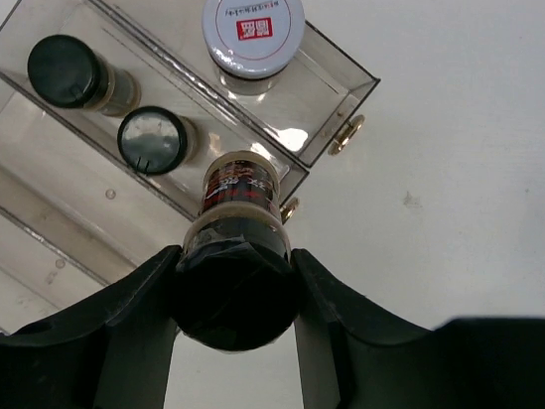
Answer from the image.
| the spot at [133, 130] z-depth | 22.1 cm. |
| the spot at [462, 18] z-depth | 33.2 cm. |
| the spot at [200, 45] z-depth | 31.6 cm. |
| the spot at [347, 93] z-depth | 33.2 cm. |
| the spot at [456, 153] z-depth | 34.9 cm. |
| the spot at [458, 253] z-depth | 36.3 cm. |
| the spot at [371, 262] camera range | 35.8 cm. |
